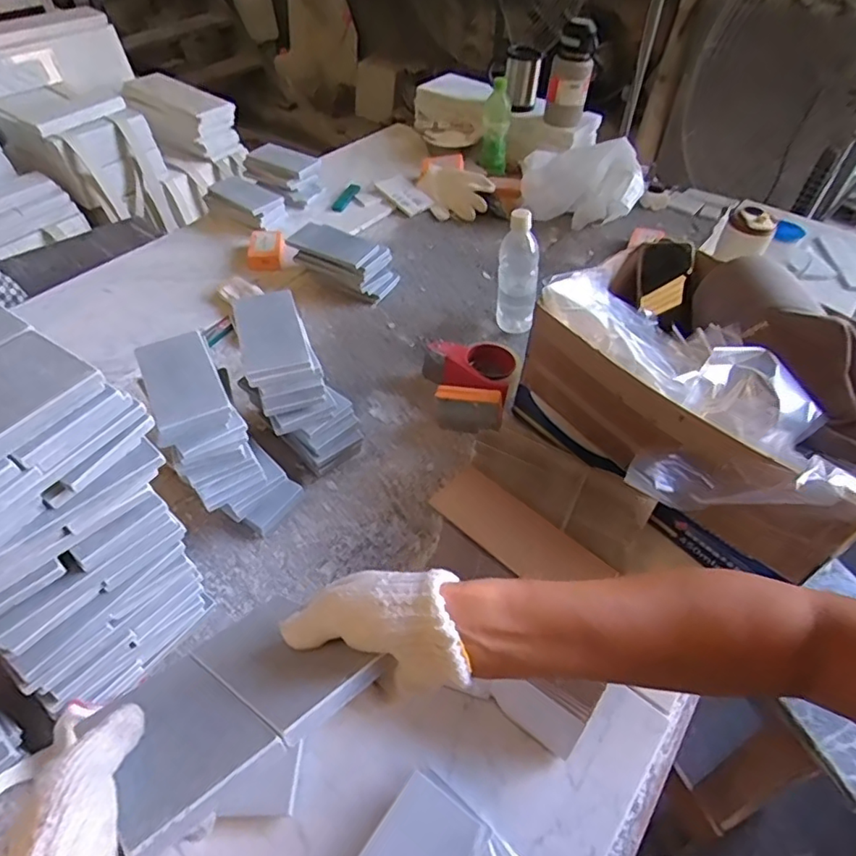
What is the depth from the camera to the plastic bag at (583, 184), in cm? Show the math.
Edge pixels: (521, 184), (645, 184)
Real size across the line of sight ≈ 26.2 cm
Size in the image = 645 - 521 = 124 px
Focal length ≈ 570 px
Depth = focal length · real size / size in the image = 570 · 26.2 / 124 = 120.4 cm
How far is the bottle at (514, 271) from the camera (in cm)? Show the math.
Edge pixels: (520, 207), (514, 335)
Real size across the line of sight ≈ 21.4 cm
Size in the image = √((520 - 514)² + (335 - 207)²) = 128 px
Depth = focal length · real size / size in the image = 570 · 21.4 / 128 = 95.3 cm
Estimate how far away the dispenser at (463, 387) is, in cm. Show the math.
Edge pixels: (422, 367), (517, 367)
Real size across the line of sight ≈ 14.5 cm
Size in the image = 517 - 422 = 95 px
Depth = focal length · real size / size in the image = 570 · 14.5 / 95 = 87.0 cm
